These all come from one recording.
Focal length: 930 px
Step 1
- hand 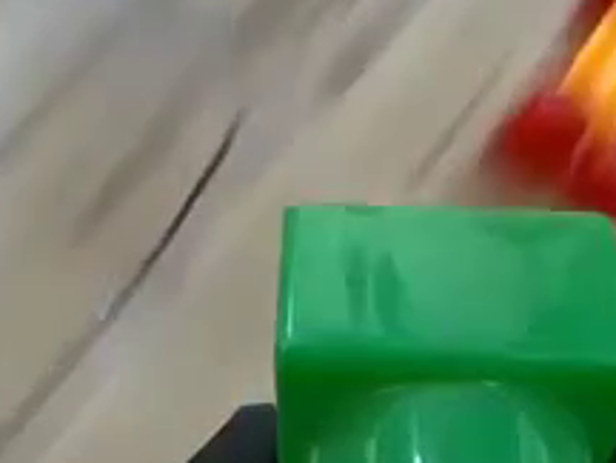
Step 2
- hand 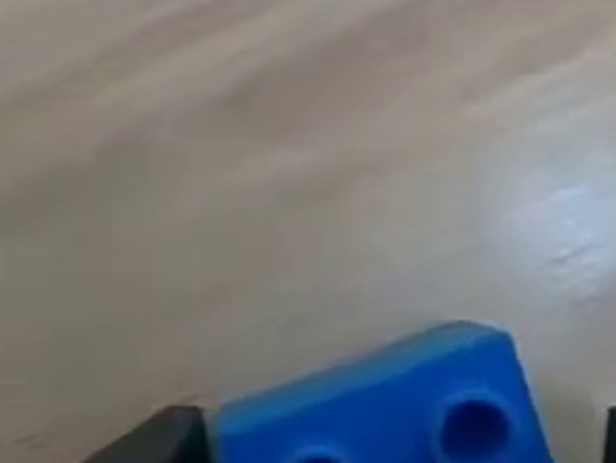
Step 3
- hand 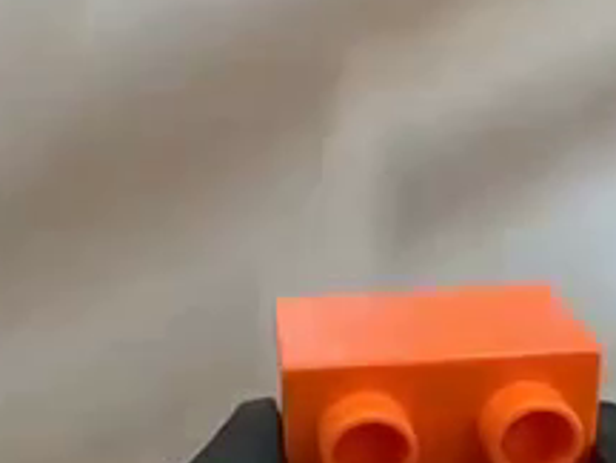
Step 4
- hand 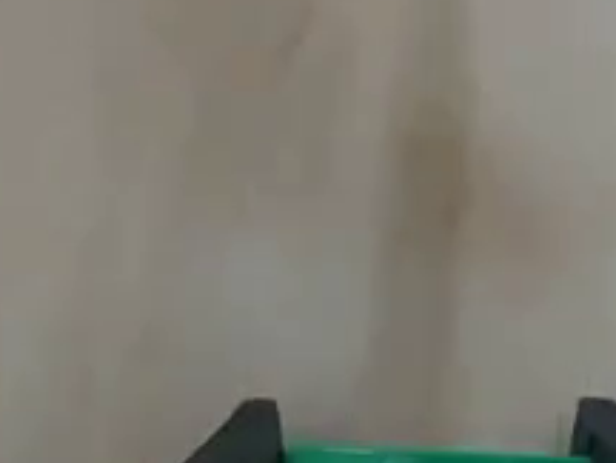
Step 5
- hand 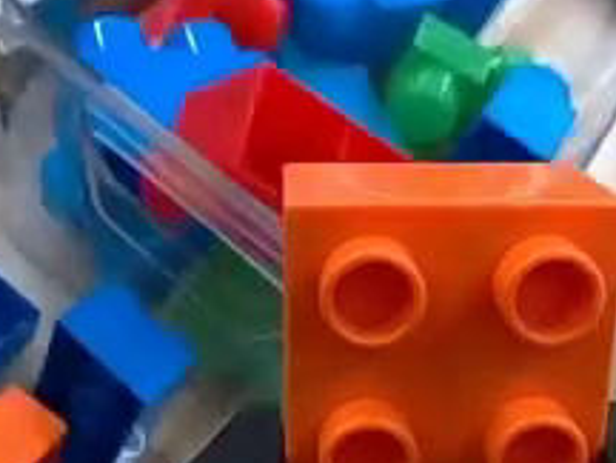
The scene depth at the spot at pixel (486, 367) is 8.6cm.
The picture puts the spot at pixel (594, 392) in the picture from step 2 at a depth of 10.6cm.
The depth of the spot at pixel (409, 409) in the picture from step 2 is 8.6cm.
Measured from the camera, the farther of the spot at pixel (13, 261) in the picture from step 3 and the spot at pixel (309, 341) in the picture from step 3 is the spot at pixel (13, 261) in the picture from step 3.
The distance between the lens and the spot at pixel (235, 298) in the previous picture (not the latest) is 11.3cm.
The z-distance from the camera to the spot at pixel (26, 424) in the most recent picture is 23.7cm.
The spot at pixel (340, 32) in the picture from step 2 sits 10.5cm from the camera.
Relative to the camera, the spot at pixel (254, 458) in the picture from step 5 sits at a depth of 8.8cm.
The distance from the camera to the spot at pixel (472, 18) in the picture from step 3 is 23.6cm.
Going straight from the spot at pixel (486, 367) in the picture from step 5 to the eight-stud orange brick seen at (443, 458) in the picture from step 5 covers 1.0cm.
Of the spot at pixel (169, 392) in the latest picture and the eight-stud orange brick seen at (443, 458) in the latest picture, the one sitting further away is the spot at pixel (169, 392) in the latest picture.
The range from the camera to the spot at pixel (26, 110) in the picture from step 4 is 12.0cm.
